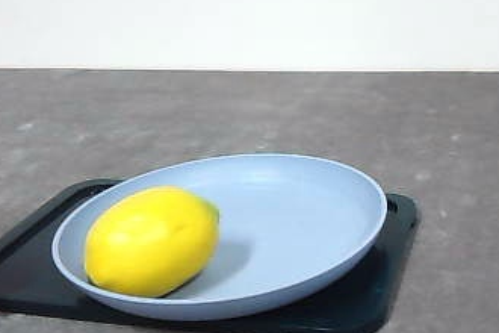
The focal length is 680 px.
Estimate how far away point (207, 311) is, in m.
0.344
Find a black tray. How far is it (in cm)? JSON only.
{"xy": [14, 277], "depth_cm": 41.7}
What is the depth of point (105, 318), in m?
0.382
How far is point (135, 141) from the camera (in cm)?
62.3
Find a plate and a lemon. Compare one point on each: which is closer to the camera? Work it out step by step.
Plate: at (303, 217), depth ≈ 45.1 cm
Lemon: at (154, 238), depth ≈ 35.2 cm
Compare the depths: 35.2 < 45.1
Closer: lemon
